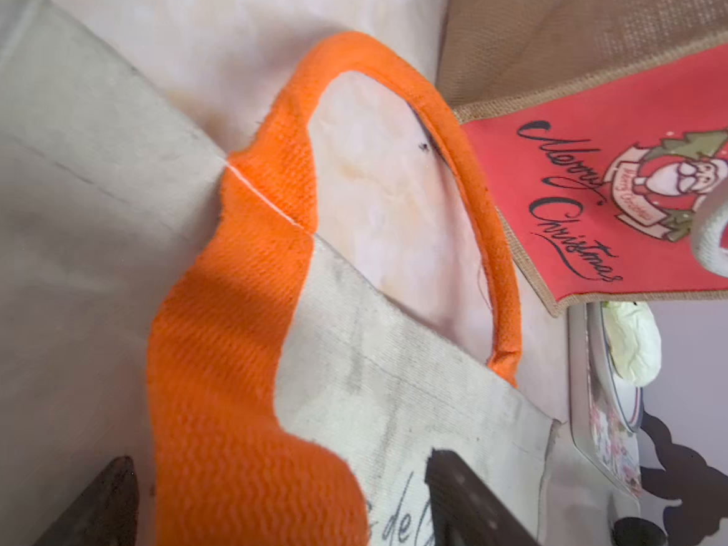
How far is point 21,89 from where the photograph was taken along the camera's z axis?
6.9cm

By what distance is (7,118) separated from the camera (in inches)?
2.68

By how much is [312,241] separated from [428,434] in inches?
4.07

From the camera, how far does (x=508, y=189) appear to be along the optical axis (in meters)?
0.324

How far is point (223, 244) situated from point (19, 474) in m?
0.060

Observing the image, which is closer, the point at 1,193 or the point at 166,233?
the point at 1,193

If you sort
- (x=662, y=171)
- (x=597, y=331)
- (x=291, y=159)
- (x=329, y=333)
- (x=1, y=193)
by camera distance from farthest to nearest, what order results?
1. (x=597, y=331)
2. (x=662, y=171)
3. (x=329, y=333)
4. (x=291, y=159)
5. (x=1, y=193)

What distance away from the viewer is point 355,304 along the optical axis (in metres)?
0.153

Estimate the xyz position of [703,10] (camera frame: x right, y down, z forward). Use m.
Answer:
(0.146, -0.110, 0.213)

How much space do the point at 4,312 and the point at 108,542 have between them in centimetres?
4.7

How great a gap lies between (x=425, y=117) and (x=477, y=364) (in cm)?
12.3

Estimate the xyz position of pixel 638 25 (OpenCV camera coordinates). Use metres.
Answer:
(0.129, -0.114, 0.228)

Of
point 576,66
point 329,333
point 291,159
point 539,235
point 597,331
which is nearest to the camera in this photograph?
point 291,159

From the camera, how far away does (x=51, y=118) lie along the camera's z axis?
0.242ft

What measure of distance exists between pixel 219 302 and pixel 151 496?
45 millimetres

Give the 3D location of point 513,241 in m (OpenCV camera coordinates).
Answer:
(0.114, -0.025, 0.366)

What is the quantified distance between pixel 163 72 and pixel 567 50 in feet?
0.709

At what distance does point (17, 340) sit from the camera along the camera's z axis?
0.072m

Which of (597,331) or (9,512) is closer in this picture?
(9,512)

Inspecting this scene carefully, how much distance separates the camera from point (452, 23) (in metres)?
0.305

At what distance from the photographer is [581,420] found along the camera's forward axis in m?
0.451

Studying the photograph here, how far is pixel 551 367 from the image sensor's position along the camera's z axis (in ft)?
1.412

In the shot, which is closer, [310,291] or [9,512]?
[9,512]
